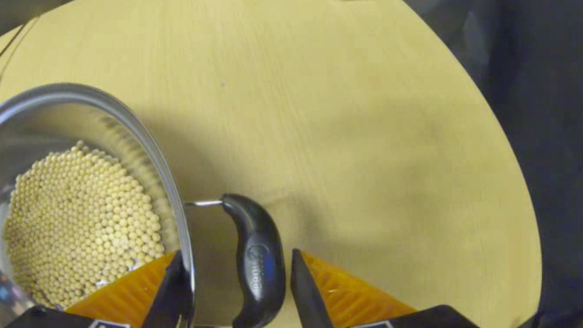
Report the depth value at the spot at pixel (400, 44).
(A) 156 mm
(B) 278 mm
B
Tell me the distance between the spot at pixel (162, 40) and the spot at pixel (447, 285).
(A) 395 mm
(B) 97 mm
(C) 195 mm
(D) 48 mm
A
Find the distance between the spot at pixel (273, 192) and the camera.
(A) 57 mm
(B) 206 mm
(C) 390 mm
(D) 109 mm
B
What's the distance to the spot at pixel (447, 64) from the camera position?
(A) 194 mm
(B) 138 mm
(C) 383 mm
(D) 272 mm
D
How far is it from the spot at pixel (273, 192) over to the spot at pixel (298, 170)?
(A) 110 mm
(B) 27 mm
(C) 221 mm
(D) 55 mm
B
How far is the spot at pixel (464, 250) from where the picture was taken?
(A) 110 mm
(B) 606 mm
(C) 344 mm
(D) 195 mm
D
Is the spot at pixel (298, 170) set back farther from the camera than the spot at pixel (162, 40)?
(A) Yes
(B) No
B
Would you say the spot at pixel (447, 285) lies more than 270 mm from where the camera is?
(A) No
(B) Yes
A
